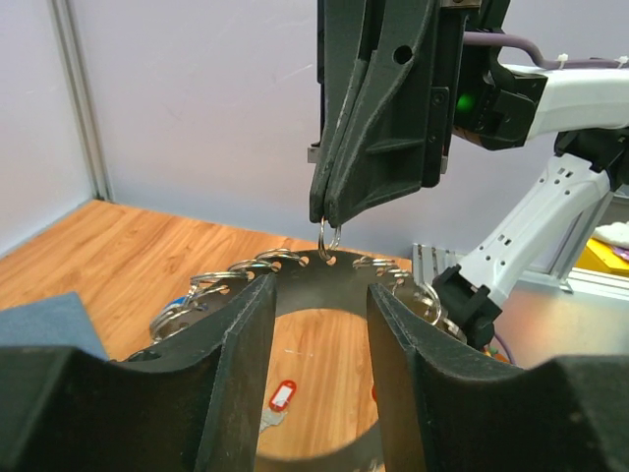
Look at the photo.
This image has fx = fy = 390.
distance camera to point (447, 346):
8.3 centimeters
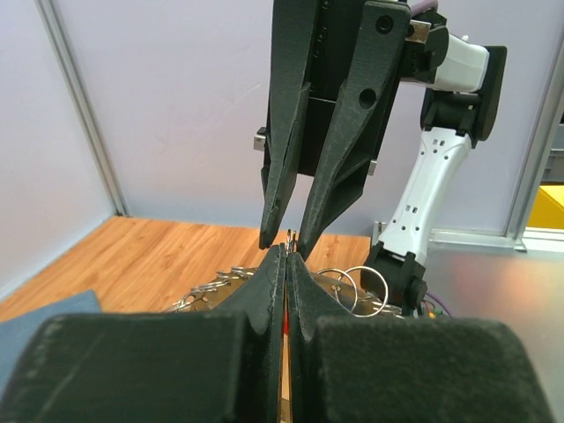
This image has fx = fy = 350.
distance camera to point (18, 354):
54.4 centimeters
